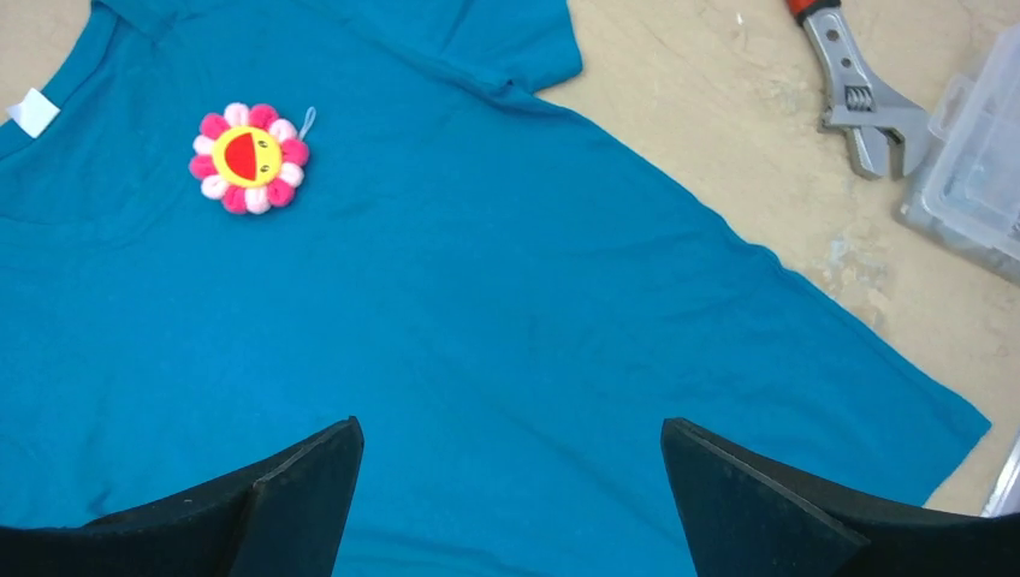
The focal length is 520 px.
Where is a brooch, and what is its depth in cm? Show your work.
Location: (249, 144)
Edge pixels: (246, 211), (254, 106)
Span in the image = sqrt((254 - 246)^2 + (211 - 106)^2) = 105 px
Actual span: about 6.8 cm
Depth = focal length * actual span / span in the image = 520 * 6.8 / 105 = 33.7 cm
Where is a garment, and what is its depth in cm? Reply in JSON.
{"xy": [493, 295], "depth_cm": 33.8}
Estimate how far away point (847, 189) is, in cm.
34.9
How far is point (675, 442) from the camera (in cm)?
13.3
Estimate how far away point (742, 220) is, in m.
0.35
